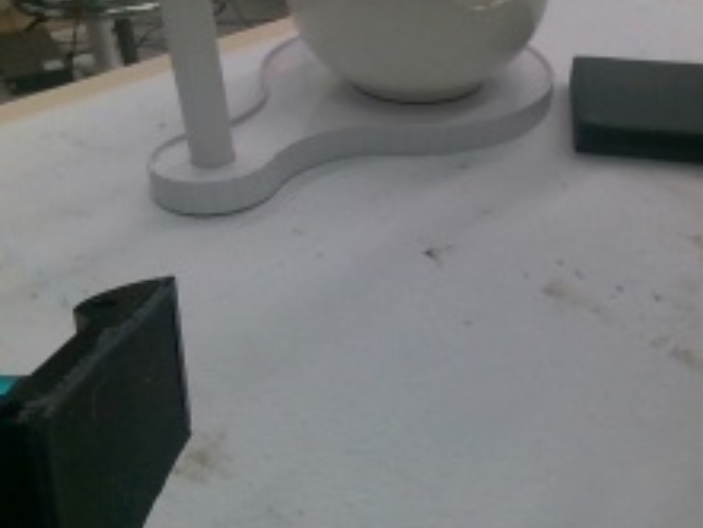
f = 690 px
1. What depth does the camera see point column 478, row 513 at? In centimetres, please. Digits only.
18.3
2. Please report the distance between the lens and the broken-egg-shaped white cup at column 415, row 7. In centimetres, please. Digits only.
31.2
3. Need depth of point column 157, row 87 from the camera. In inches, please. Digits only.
16.8
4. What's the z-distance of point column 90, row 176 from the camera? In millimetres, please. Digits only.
340
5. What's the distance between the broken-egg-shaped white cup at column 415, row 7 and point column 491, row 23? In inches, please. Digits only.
1.5
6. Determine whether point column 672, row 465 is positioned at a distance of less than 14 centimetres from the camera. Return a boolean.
False
